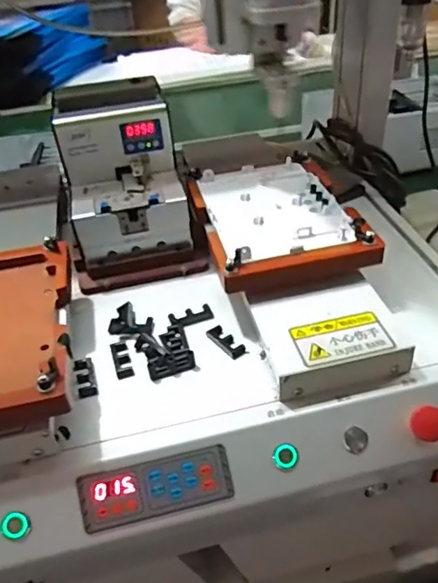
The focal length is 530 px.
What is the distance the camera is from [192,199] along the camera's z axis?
590 millimetres

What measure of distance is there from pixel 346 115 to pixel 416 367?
1.446 feet

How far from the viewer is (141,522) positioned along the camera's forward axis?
0.40 m

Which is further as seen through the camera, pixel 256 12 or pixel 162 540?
pixel 256 12

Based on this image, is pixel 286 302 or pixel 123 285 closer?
pixel 286 302

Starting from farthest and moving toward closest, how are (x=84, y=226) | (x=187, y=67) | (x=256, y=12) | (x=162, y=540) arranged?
1. (x=187, y=67)
2. (x=84, y=226)
3. (x=256, y=12)
4. (x=162, y=540)

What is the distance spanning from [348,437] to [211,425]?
11.3 cm

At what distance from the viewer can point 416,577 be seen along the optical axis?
2.397ft

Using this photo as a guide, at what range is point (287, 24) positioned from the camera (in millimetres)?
498

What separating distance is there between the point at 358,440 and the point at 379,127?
46.3 centimetres

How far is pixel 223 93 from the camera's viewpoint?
2.08 meters

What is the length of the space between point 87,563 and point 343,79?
66.9 centimetres

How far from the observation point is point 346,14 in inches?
27.40

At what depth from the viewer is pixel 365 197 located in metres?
0.70

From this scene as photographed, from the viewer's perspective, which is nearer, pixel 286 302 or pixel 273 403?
pixel 273 403

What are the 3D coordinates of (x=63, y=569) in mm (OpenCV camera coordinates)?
(-127, 228, 427)

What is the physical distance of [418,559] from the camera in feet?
2.41

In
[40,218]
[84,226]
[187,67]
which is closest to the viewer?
[84,226]

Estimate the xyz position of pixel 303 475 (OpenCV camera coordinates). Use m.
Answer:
(0.069, 0.149, 0.420)

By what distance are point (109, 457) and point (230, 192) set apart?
1.069 ft

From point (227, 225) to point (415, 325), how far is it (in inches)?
8.37

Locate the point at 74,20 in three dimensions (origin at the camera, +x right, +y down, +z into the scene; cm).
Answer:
(-45.6, -86.0, 176.9)

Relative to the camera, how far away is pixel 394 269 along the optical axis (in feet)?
1.75
